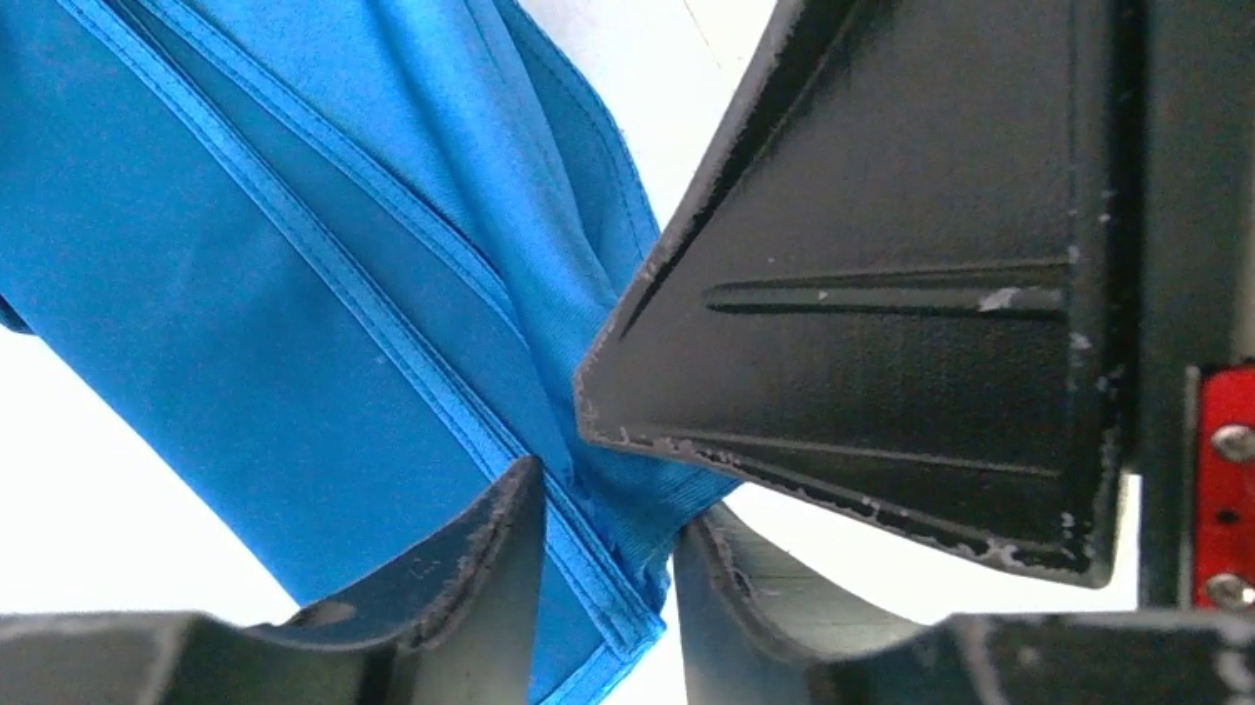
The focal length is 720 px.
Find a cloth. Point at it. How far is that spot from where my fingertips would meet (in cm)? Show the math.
Where the fingertips would meet: pixel (601, 488), depth ≈ 14.9 cm
Cloth: pixel (294, 204), depth ≈ 19.5 cm
Forward = object depth − fingertip depth = 19.5 − 14.9 = 4.6 cm
Right of the fingertips ≈ -8.5 cm
Down from the fingertips ≈ -7.2 cm
Total distance = √(forward² + right² + down²) = √(4.6² + (-8.5)² + (-7.2)²) = 12.1 cm
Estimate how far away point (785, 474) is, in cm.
9.1
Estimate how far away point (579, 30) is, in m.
0.199
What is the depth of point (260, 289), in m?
0.196
